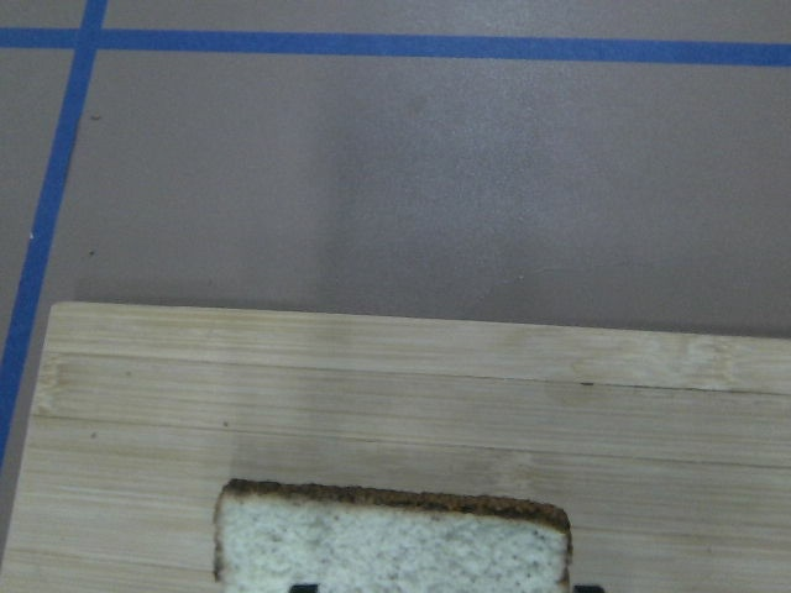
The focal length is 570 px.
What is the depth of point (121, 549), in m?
0.188
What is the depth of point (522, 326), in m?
0.192
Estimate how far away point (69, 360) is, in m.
0.202
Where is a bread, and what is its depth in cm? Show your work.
Position in the image: (344, 540)
Opposite edges: (216, 536), (570, 536)
Apparent size = 570 - 216 = 354 px
Actual size ≈ 10.6 cm
Distance from the camera = focal length × actual size / apparent size = 570 × 10.6 / 354 = 17.1 cm
